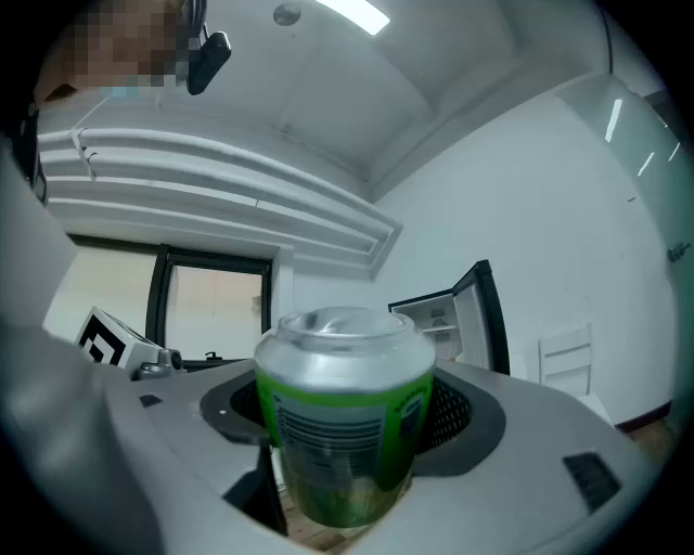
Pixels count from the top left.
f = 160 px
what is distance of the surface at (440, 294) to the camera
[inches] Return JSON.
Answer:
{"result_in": 28.2}
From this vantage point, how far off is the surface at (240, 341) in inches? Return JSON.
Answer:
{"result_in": 42.6}
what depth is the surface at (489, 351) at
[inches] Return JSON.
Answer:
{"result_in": 10.7}
